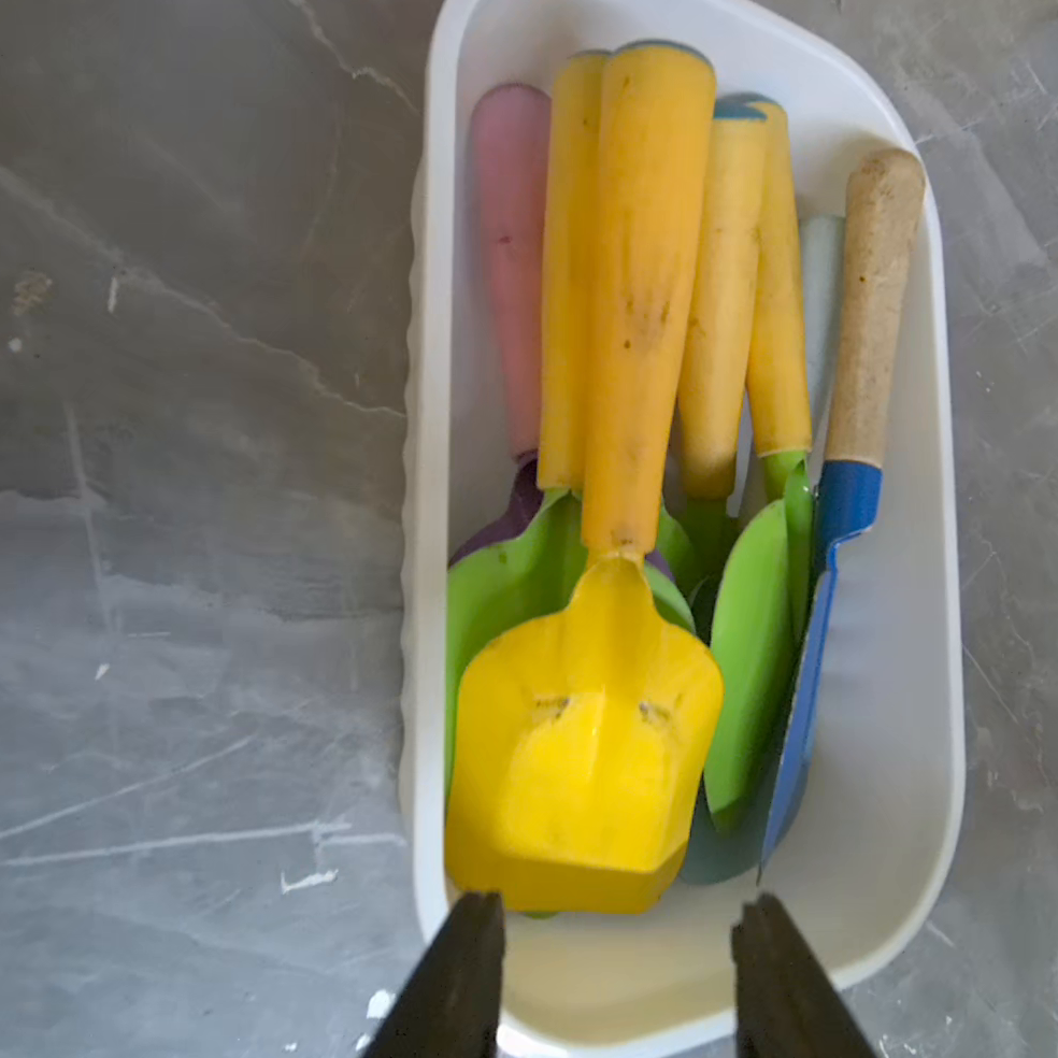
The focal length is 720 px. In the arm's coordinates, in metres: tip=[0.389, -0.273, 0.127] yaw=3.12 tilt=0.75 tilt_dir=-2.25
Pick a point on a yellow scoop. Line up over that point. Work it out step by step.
Yellow scoop: at (585, 748)
Going straight down, the gripper lands at: (387, 765)
Gap right in the picture ≈ 0.033 m
Gap up in the picture ≈ 0.010 m
Picture right, in the arm's axes = (cos(yaw), sin(yaw)) = (cos(3.12), sin(3.12)) = (-1.000, 0.022)
Picture up, in the arm's axes = (-sin(yaw), cos(yaw)) = (-0.022, -1.000)
Move = gap right × picture right + gap up × picture up = 0.033 × (-1.000, 0.022) + 0.010 × (-0.022, -1.000) = (-0.033, -0.009) m
Goal = tip + move = (0.389, -0.273) + (-0.033, -0.009) = (0.356, -0.282) m
Distance to move = √((-0.033)² + (-0.009)²) = 0.034 m
Lined up already (within 0.02 m)? 0.034 ≥ 0.02, so no
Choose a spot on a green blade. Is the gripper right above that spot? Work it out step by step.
Green blade: at (758, 662)
Going straight down, the gripper lands at: (387, 765)
Gap right in the picture ≈ 0.090 m
Gap up in the picture ≈ 0.026 m
Picture right, in the arm's axes = (cos(yaw), sin(yaw)) = (cos(3.12), sin(3.12)) = (-1.000, 0.022)
Picture up, in the arm's axes = (-sin(yaw), cos(yaw)) = (-0.022, -1.000)
Move = gap right × picture right + gap up × picture up = 0.090 × (-1.000, 0.022) + 0.026 × (-0.022, -1.000) = (-0.091, -0.024) m
Goal = tip + move = (0.389, -0.273) + (-0.091, -0.024) = (0.298, -0.297) m
Distance to move = √((-0.091)² + (-0.024)²) = 0.094 m
Lined up (within 0.02 m)? 0.094 ≥ 0.02, so no
